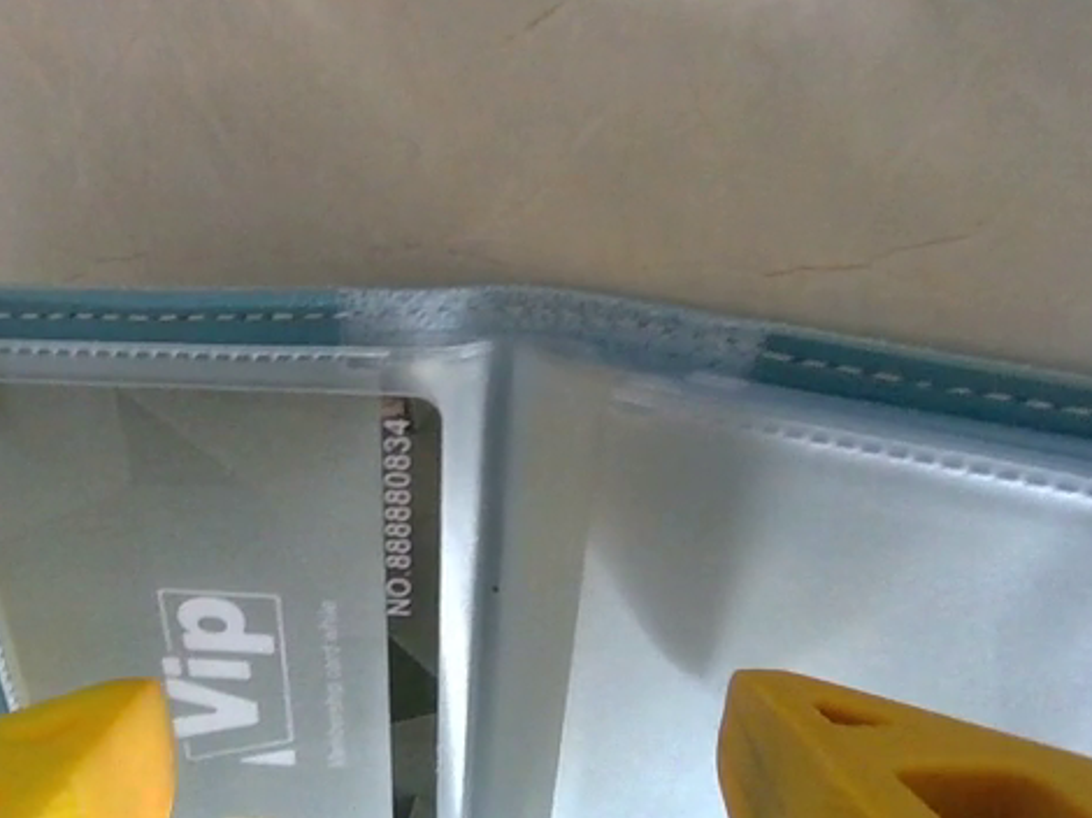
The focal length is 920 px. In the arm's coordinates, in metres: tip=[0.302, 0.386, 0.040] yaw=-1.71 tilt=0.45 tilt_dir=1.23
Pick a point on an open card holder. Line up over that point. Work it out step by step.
Open card holder: pixel (556, 589)
Spot straight below the gripper: (502, 634)
Gap right in the image ≈ 0.006 m
Gap up in the image ≈ 0.009 m
Image right, in the arm's axes = (cos(yaw), sin(yaw)) = (cos(-1.71), sin(-1.71)) = (-0.139, -0.990)
Image up, in the arm's axes = (-sin(yaw), cos(yaw)) = (0.990, -0.139)
Move = gap right * image right + gap up * image up = 0.006 * (-0.139, -0.990) + 0.009 * (0.990, -0.139) = (0.008, -0.007) m
Goal = tip + move = (0.302, 0.386) + (0.008, -0.007) = (0.310, 0.379) m
Distance to move = sqrt(0.008^2 + (-0.007)^2) = 0.011 m
Lined up before the move (within 0.02 m)? 0.011 < 0.02, so yes
